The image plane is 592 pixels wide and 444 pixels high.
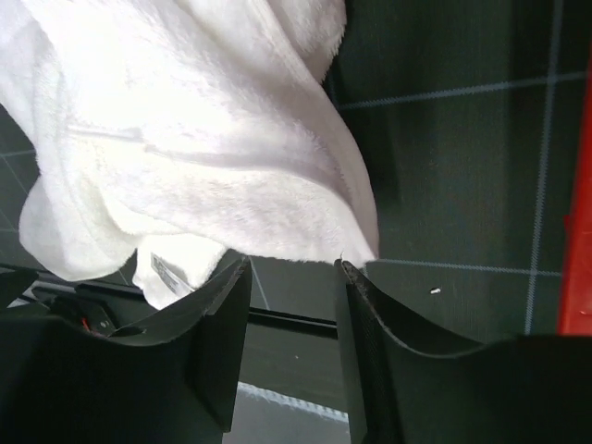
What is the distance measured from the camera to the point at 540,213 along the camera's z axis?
19.1 centimetres

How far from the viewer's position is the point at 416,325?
8.2 centimetres

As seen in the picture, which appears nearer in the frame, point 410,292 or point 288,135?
point 288,135

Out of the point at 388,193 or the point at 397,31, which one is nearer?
the point at 397,31

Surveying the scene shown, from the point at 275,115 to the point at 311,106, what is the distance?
1.8 cm

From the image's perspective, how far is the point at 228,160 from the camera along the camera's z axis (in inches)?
7.86

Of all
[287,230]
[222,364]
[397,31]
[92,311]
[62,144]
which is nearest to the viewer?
[222,364]

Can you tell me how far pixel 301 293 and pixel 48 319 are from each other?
28.5cm

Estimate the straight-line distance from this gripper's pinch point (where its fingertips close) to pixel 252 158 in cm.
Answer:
7.3

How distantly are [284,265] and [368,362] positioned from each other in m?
0.222

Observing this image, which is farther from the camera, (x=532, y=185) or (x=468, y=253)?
(x=468, y=253)

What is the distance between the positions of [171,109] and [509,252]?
0.206 metres

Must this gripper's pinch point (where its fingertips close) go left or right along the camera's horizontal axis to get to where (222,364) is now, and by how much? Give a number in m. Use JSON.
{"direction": "left", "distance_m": 0.017}

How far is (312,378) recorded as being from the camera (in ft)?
1.229

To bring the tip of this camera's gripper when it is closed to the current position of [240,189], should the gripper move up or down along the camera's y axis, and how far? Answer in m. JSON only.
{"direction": "up", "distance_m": 0.036}

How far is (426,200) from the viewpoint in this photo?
0.709 feet

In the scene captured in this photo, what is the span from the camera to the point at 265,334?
371 mm

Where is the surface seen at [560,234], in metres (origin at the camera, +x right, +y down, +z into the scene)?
(0.141, 0.007, 0.192)

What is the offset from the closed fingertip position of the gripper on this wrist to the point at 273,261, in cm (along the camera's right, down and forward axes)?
(-1.8, 1.6, 15.8)

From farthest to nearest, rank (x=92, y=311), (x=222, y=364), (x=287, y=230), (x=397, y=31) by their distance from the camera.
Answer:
(x=92, y=311)
(x=287, y=230)
(x=397, y=31)
(x=222, y=364)

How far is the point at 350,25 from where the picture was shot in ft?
0.601

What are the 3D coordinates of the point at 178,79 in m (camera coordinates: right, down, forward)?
(-0.060, -0.072, 0.181)

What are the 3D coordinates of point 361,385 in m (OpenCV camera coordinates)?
(0.017, 0.043, 0.094)

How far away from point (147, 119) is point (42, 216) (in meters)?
0.224

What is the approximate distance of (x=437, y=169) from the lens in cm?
20.3

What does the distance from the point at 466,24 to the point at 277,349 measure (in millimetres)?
322

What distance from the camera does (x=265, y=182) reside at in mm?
200
